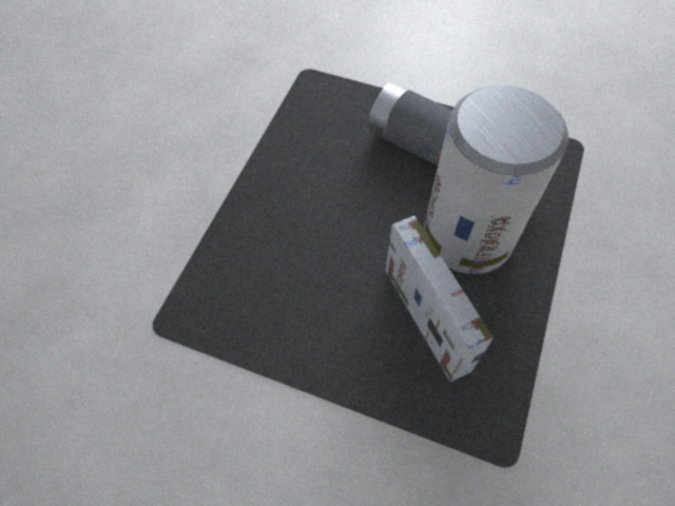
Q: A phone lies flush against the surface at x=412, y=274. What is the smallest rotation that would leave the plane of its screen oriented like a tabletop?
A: roughly 90 deg
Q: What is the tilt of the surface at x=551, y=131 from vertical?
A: roughly 90 deg
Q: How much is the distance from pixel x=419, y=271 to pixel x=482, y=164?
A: roughly 2.9 in
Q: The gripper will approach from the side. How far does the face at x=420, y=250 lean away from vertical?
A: roughly 90 deg
